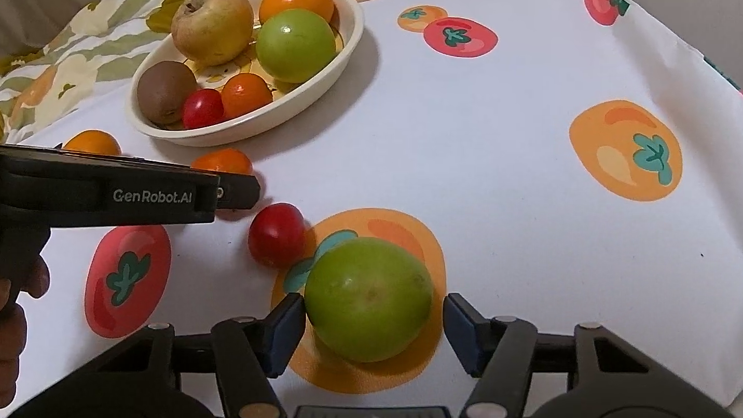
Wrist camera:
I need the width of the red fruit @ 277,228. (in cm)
About 2.9 cm

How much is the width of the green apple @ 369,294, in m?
About 0.045 m

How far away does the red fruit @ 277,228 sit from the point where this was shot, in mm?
About 185 mm

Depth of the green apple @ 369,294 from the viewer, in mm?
About 125 mm

